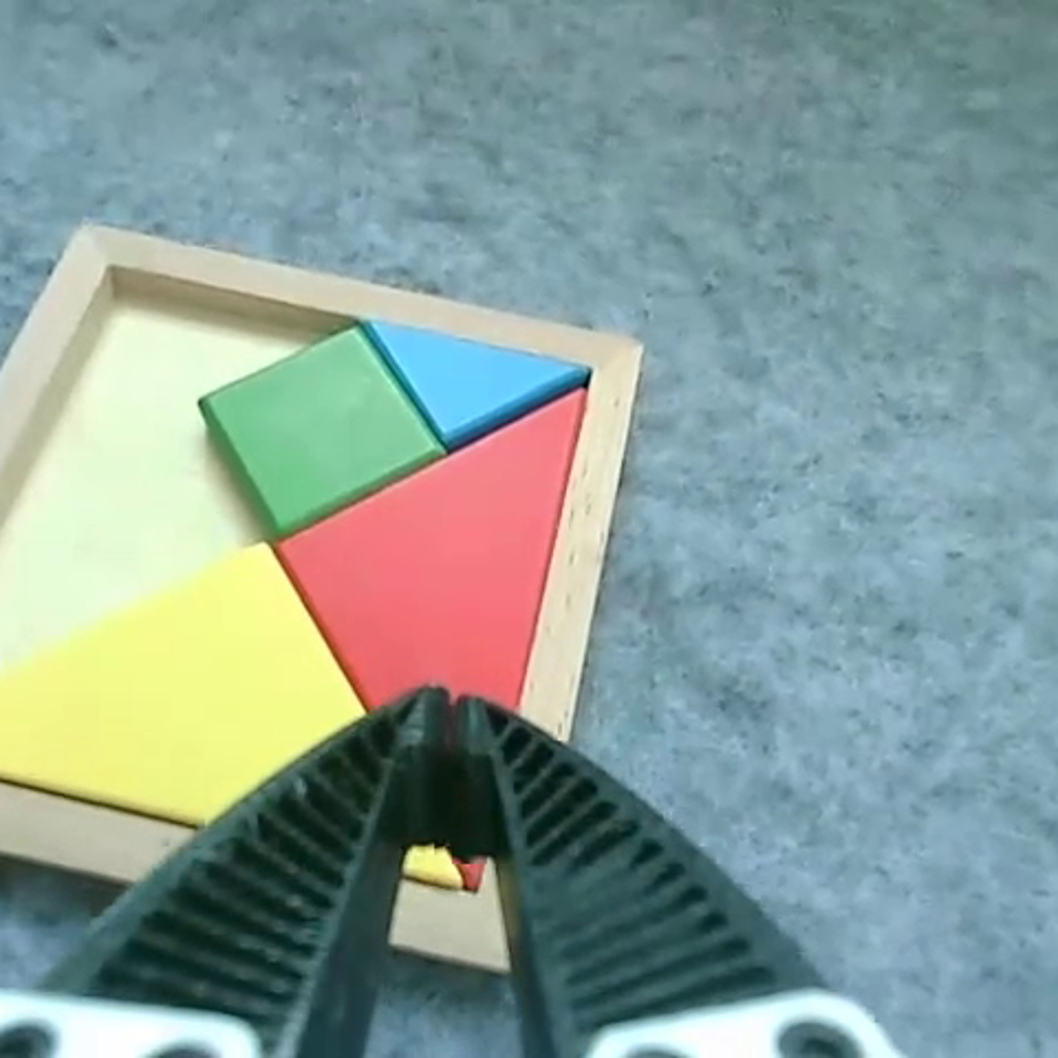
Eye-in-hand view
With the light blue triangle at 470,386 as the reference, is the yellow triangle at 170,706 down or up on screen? down
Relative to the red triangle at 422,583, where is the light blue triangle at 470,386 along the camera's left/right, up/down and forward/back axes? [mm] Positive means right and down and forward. [8, -37, 19]
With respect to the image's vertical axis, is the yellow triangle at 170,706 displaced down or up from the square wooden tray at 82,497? down
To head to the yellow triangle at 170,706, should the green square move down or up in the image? down
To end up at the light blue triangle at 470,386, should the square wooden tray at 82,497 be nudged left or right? right
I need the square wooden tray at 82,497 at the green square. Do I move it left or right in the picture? right
